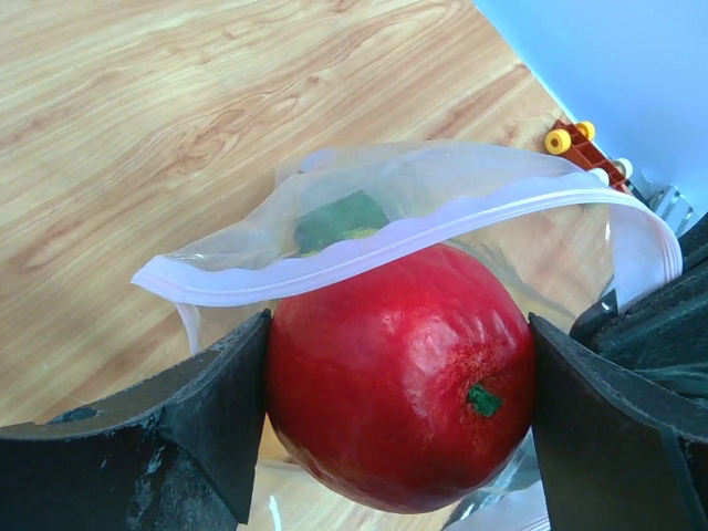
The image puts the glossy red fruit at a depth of 4.2 inches.
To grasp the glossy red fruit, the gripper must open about 2.8 inches.
